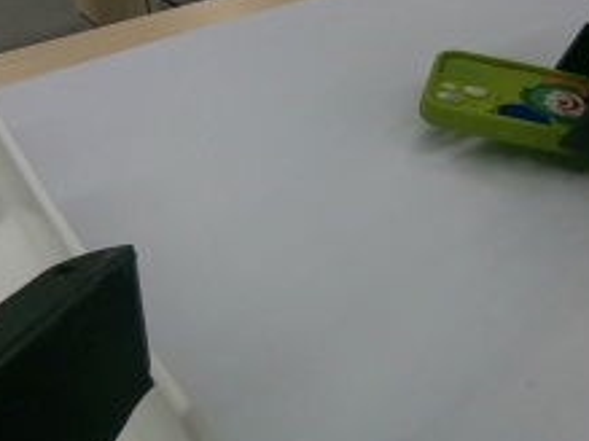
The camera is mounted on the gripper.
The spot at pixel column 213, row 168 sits 325 mm from the camera.
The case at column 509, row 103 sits 317 mm from the camera.
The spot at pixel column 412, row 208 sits 292 mm from the camera.
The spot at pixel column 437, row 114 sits 309 mm from the camera.
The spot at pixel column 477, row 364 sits 219 mm from the camera.
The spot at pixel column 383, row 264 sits 263 mm from the camera.
